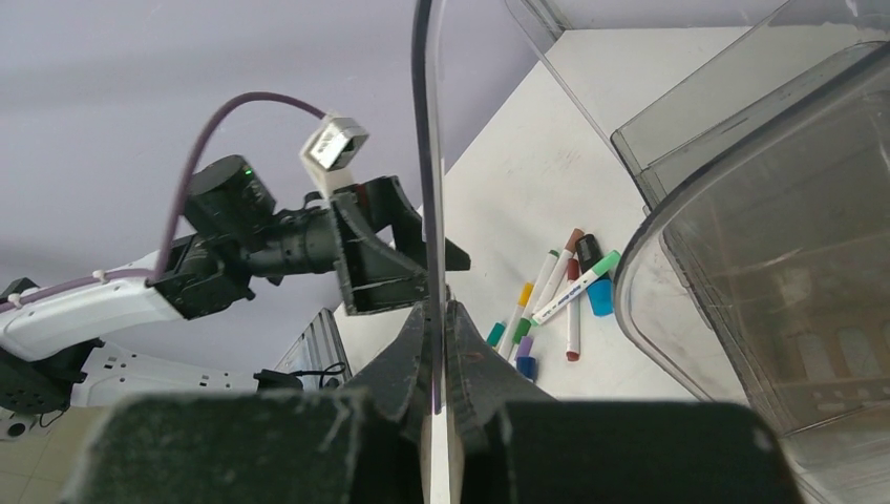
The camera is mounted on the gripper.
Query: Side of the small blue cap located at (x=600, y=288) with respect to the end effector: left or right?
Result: I'm going with right.
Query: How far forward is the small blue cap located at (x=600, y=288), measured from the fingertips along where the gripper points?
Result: I'd say 7.5 inches.
